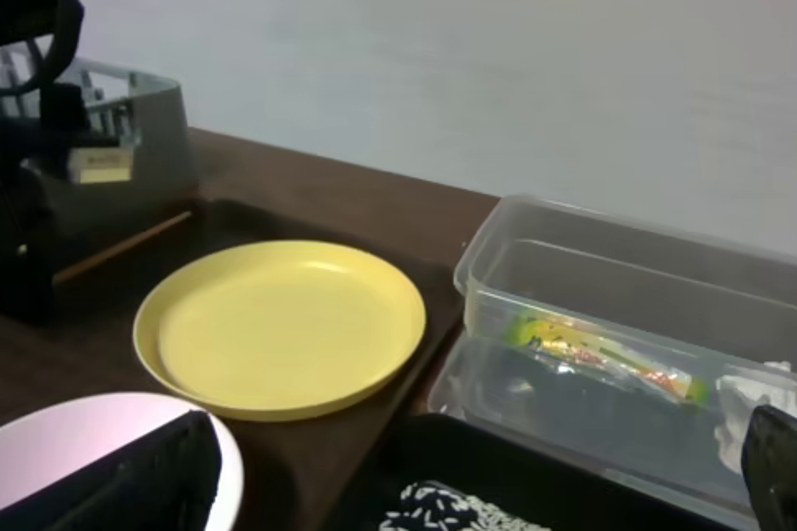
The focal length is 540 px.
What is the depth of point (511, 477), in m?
0.274
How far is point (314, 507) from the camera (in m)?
0.261
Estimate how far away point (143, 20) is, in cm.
66.0
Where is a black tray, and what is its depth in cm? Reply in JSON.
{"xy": [436, 451], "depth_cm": 28.5}
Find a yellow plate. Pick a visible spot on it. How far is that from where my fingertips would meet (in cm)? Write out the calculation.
Where the fingertips would meet: pixel (469, 458), depth: about 9.5 cm
Yellow plate: pixel (280, 327), depth: about 37.1 cm
Ahead = object depth - fingertip depth = 37.1 - 9.5 = 27.6 cm
Right of the fingertips: about -13.2 cm
Down from the fingertips: about 1.1 cm
Distance = sqrt(ahead^2 + right^2 + down^2) = sqrt(27.6^2 + (-13.2)^2 + 1.1^2) = 30.6 cm
